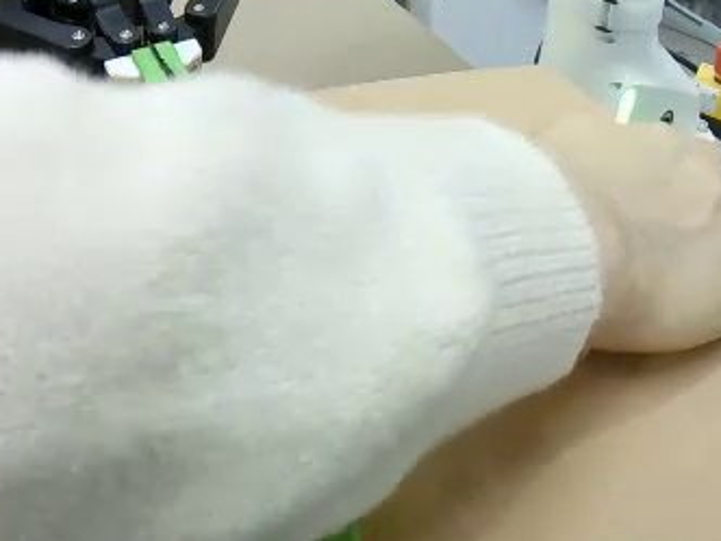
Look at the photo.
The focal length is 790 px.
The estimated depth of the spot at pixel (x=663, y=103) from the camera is 74cm.
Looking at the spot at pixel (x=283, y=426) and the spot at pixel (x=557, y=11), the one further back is the spot at pixel (x=557, y=11).
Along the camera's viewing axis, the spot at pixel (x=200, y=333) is 10cm out.
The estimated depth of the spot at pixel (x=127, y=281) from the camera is 9cm.
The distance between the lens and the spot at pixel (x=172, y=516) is 10cm.
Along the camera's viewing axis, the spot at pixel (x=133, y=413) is 9cm out.
